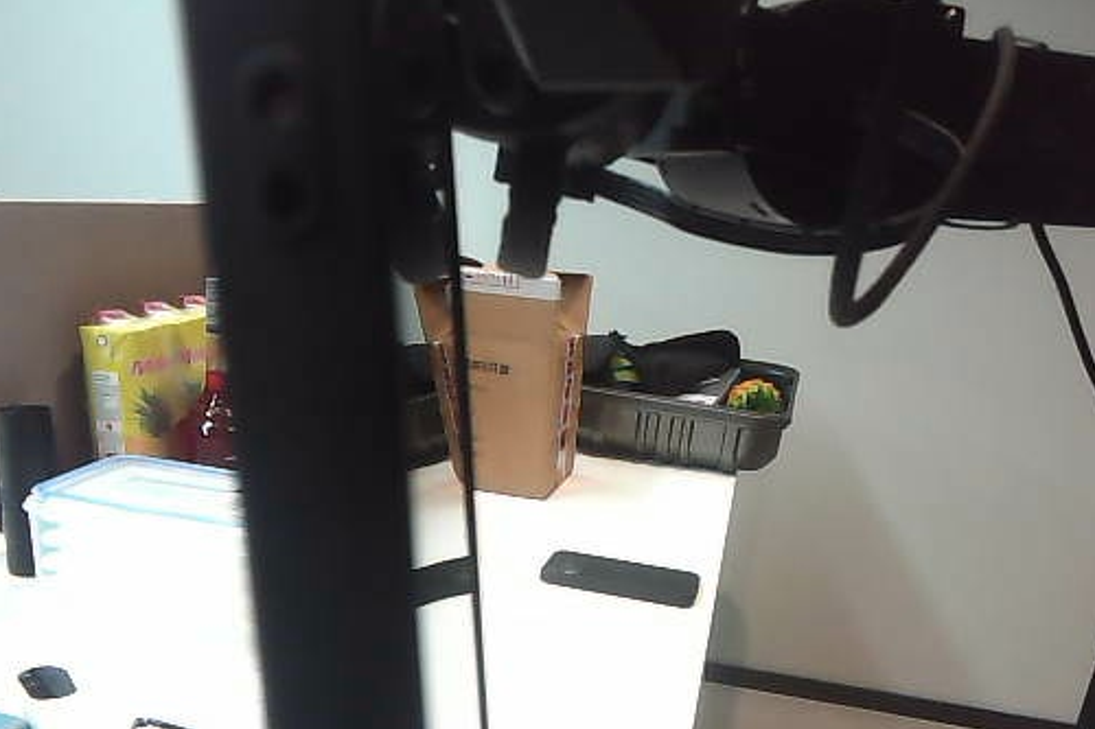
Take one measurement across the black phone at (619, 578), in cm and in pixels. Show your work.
Physical size ≈ 16.6 cm
Opposite edges: (545, 565), (698, 592)
Size in the image = √((698 - 545)² + (592 - 565)²) = 155 px
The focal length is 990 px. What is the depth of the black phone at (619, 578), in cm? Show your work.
Depth = focal length × physical size / size in the image = 990 × 16.6 / 155 = 106.0 cm
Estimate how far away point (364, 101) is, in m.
0.150
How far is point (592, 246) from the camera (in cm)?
219.8
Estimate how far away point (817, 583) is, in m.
2.311
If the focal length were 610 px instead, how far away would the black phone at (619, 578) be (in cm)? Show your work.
Depth = focal length × physical size / size in the image = 610 × 16.6 / 155 = 65.3 cm
